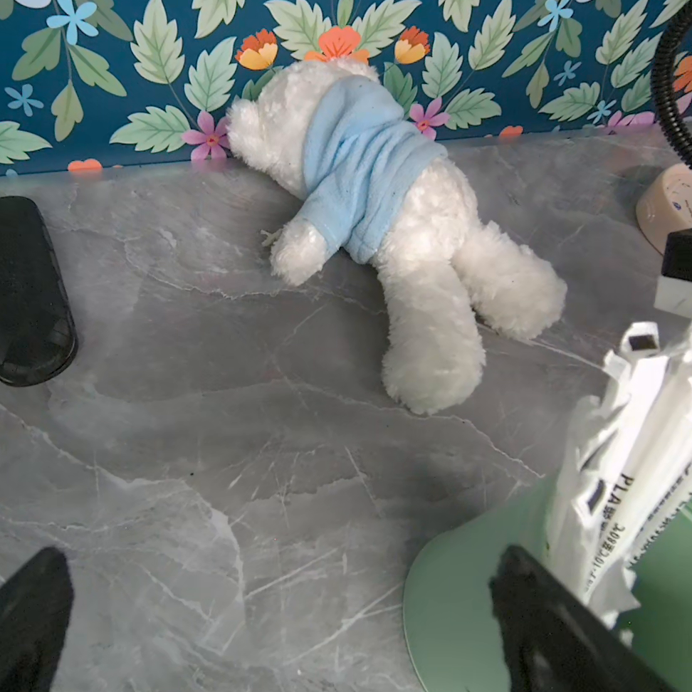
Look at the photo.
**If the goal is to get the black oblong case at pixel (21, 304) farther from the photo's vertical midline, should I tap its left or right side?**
right

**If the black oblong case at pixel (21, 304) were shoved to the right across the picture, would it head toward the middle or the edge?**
the middle

